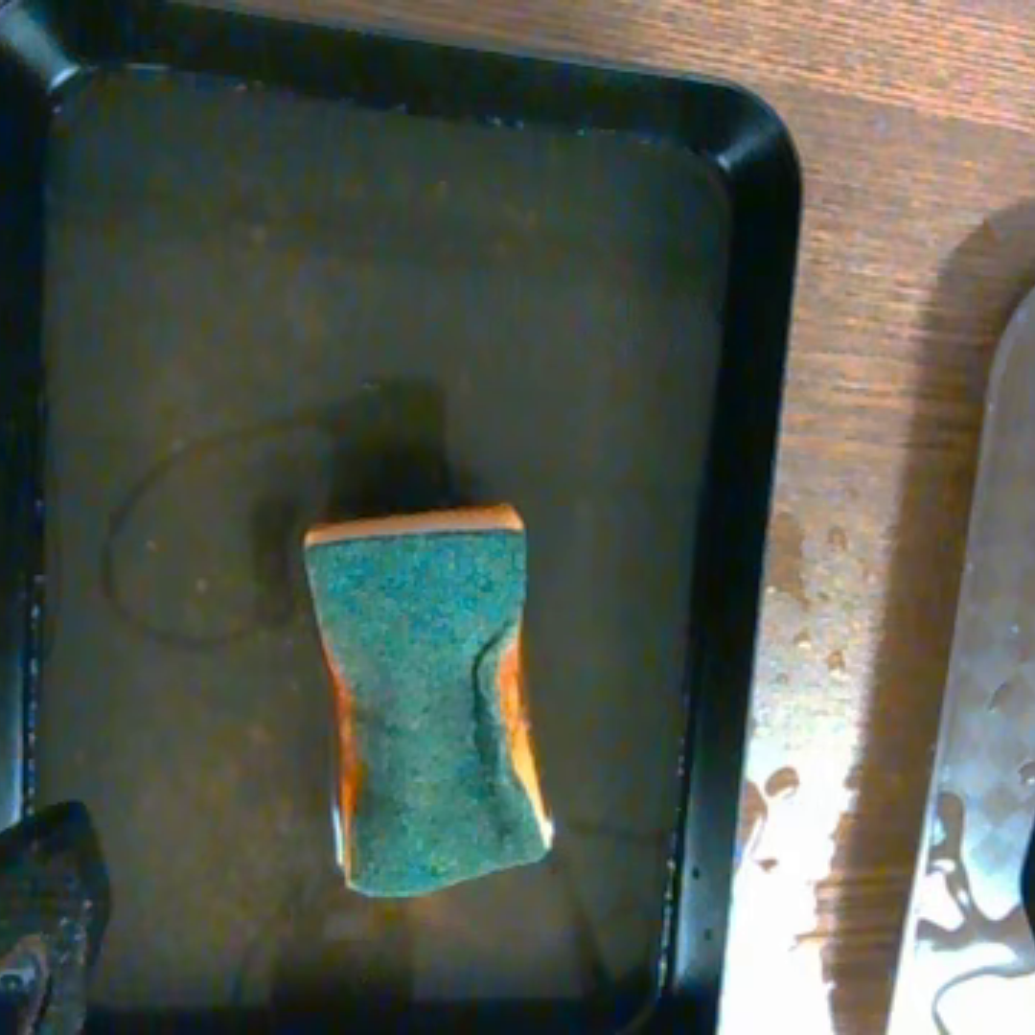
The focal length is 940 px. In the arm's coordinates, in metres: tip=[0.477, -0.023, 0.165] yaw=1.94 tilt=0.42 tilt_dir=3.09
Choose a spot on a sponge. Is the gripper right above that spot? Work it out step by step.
Sponge: at (418, 573)
Going straight down, the gripper lands at: (467, 618)
Offset right in the image: about -0.012 m
Offset up in the image: about 0.011 m
Image right, in the arm's axes = (cos(yaw), sin(yaw)) = (cos(1.94), sin(1.94)) = (-0.361, 0.933)
Image up, in the arm's axes = (-sin(yaw), cos(yaw)) = (-0.933, -0.361)
Move = offset right * image right + offset up * image up = -0.012 * (-0.361, 0.933) + 0.011 * (-0.933, -0.361) = (-0.006, -0.015) m
Goal = tip + move = (0.477, -0.023) + (-0.006, -0.015) = (0.471, -0.038) m
Length of the move = sqrt((-0.006)^2 + (-0.015)^2) = 0.016 m
Lined up (within 0.02 m)? 0.016 < 0.02, so yes
